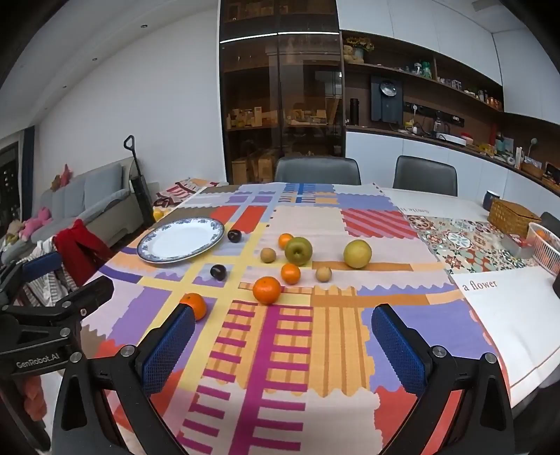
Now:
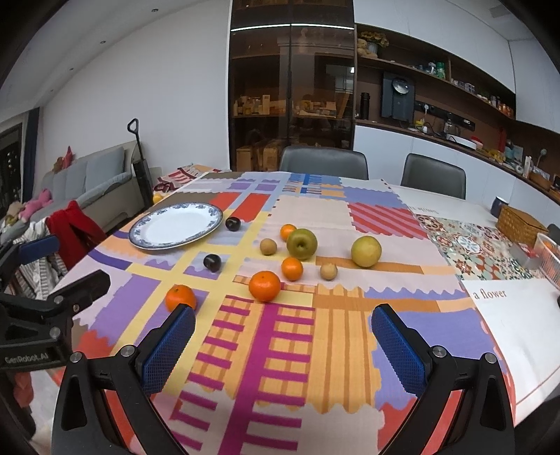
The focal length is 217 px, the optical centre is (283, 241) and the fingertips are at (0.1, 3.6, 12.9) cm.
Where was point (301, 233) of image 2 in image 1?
[297, 242]
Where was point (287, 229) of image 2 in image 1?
[284, 238]
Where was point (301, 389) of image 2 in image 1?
[303, 376]
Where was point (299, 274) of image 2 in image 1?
[297, 278]
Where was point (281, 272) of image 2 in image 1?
[281, 277]
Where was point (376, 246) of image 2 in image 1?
[366, 248]
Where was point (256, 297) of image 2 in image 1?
[259, 300]
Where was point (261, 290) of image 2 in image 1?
[264, 293]
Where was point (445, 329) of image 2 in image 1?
[434, 320]
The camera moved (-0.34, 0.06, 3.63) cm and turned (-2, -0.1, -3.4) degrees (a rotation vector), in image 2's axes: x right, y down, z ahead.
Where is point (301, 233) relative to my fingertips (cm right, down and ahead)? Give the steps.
In image 1: (297, 242)
Lens distortion: small
Corrected for the turn = (297, 242) rotated by (2, 0.1, 3.4) degrees = (298, 235)
Parallax in x = 298 − 301 = -3 px, too small to triangulate
Depth ≈ 33.3 cm
Right of the camera = (x − centre x) × depth / focal length = (301 − 283) × 33.3 / 217 = 2.8 cm
Down from the camera = (y − centre y) × depth / focal length = (233 − 241) × 33.3 / 217 = -1.2 cm
Offset = (right, down, depth) − fingertips = (2.8, -1.2, 33.3) − (0.1, 3.6, 12.9) = (2.7, -4.8, 20.4) cm
Is that point where the fingertips would close? no
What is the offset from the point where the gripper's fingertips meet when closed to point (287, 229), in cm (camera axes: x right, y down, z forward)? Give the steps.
In image 1: (284, 238)
Lens distortion: small
Corrected for the turn = (284, 238) rotated by (2, 0.1, 3.4) degrees = (285, 230)
Parallax in x = 285 − 287 = -2 px, too small to triangulate
Depth ≈ 38.4 cm
Right of the camera = (x − centre x) × depth / focal length = (287 − 283) × 38.4 / 217 = 0.7 cm
Down from the camera = (y − centre y) × depth / focal length = (229 − 241) × 38.4 / 217 = -2.1 cm
Offset = (right, down, depth) − fingertips = (0.7, -2.1, 38.4) − (0.1, 3.6, 12.9) = (0.6, -5.7, 25.5) cm
Is that point where the fingertips would close? no
